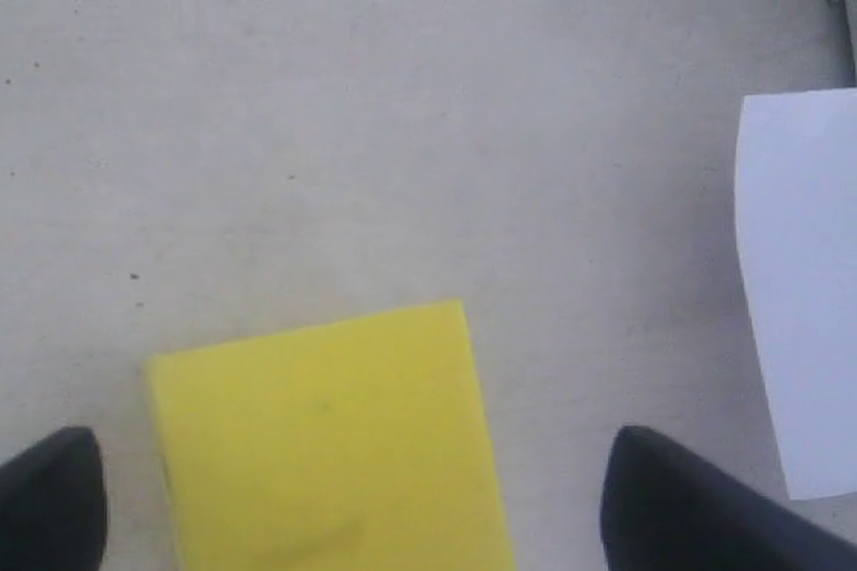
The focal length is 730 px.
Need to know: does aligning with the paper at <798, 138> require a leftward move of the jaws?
No
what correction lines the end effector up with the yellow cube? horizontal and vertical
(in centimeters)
0.3 left, then 0.6 down
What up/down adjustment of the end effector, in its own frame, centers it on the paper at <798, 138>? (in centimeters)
4.8 up
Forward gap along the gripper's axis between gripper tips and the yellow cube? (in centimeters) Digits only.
0.7
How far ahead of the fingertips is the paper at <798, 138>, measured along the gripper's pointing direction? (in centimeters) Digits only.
10.2
